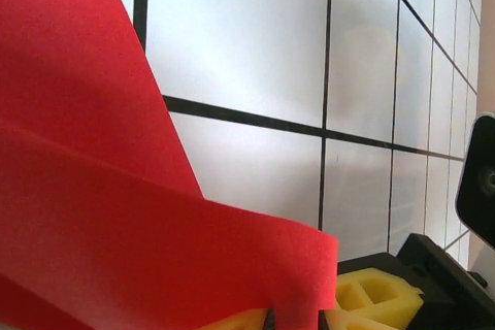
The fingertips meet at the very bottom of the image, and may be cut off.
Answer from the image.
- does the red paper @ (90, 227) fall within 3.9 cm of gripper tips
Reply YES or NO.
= NO
